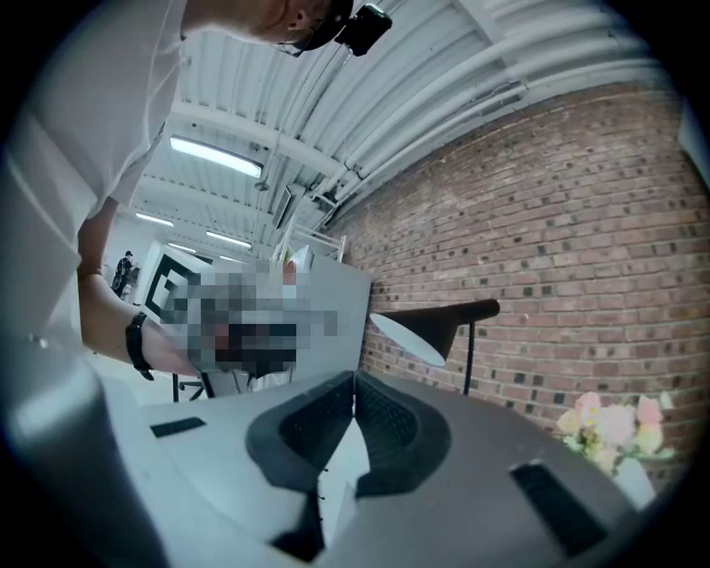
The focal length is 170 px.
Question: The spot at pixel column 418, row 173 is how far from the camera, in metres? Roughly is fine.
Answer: About 1.20 metres from the camera.

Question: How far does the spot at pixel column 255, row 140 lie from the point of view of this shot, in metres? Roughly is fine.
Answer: 1.30 metres or so.

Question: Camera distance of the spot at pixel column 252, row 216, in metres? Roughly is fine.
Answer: The spot at pixel column 252, row 216 sits about 2.93 metres away.

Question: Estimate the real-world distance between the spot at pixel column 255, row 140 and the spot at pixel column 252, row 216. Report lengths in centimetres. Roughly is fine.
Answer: 193 centimetres or so.

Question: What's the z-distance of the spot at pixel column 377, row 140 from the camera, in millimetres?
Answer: It's 1079 millimetres away.

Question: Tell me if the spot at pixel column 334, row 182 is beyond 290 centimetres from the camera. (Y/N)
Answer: N

